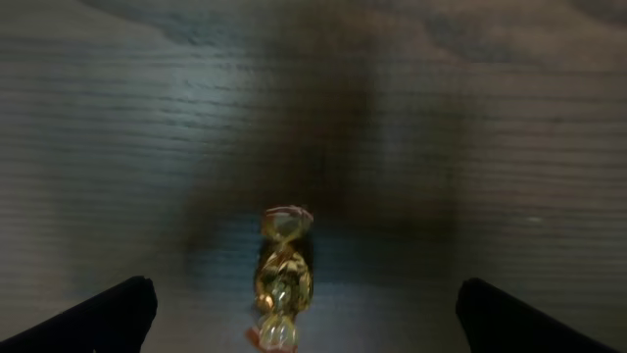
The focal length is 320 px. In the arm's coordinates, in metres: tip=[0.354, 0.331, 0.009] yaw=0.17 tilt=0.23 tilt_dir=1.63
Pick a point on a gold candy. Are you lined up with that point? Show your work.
Gold candy: pixel (282, 279)
Spot straight below the gripper: (312, 252)
Offset right in the picture ≈ -0.010 m
Offset up in the picture ≈ -0.005 m
Picture right, in the arm's axes = (cos(yaw), sin(yaw)) = (cos(0.17), sin(0.17)) = (0.986, 0.169)
Picture up, in the arm's axes = (-sin(yaw), cos(yaw)) = (-0.169, 0.986)
Move = offset right * picture right + offset up * picture up = -0.010 * (0.986, 0.169) + (-0.005) * (-0.169, 0.986) = (-0.009, -0.007) m
New position = tip + move = (0.354, 0.331) + (-0.009, -0.007) = (0.345, 0.324) m
Distance to move = sqrt((-0.009)^2 + (-0.007)^2) = 0.011 m
Lined up (within 0.02 m)? 0.011 < 0.02, so yes
